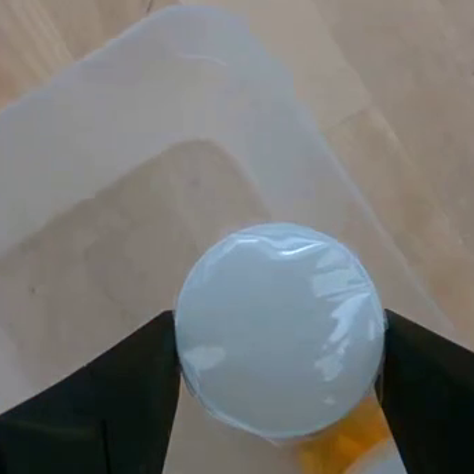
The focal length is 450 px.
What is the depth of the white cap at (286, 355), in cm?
9.1
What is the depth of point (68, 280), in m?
0.164
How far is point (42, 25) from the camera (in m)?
0.173
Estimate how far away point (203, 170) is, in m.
0.169
